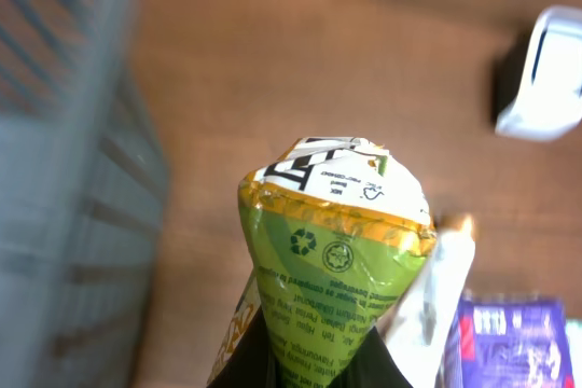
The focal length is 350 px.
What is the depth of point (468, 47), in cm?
49.8
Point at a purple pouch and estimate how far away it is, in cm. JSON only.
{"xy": [508, 345], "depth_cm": 35.1}
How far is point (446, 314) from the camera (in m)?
0.359
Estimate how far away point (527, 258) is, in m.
0.438
